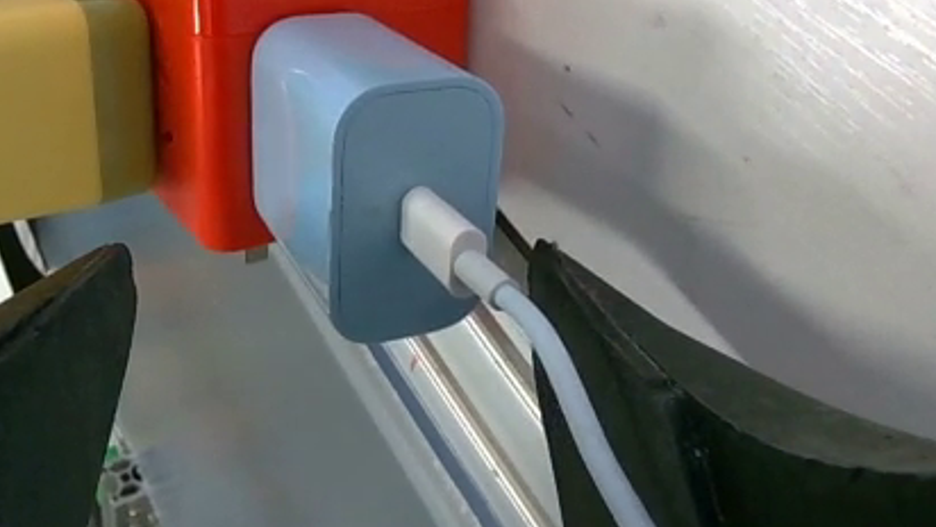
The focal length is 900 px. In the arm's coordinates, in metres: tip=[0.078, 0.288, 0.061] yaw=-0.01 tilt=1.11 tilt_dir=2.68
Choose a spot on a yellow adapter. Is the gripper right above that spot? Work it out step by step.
Yellow adapter: pixel (19, 89)
Spot straight below the gripper: (573, 188)
Gap right in the picture ≈ -0.051 m
Gap up in the picture ≈ 0.020 m
Picture right, in the arm's axes = (cos(yaw), sin(yaw)) = (cos(-0.01), sin(-0.01)) = (1.000, -0.010)
Picture up, in the arm's axes = (-sin(yaw), cos(yaw)) = (0.010, 1.000)
Move = gap right × picture right + gap up × picture up = -0.051 × (1.000, -0.010) + 0.020 × (0.010, 1.000) = (-0.051, 0.021) m
New position = tip + move = (0.078, 0.288) + (-0.051, 0.021) = (0.027, 0.309) m
Distance to move = √((-0.051)² + 0.021²) = 0.055 m
Lined up (within 0.02 m)? 0.055 ≥ 0.02, so no
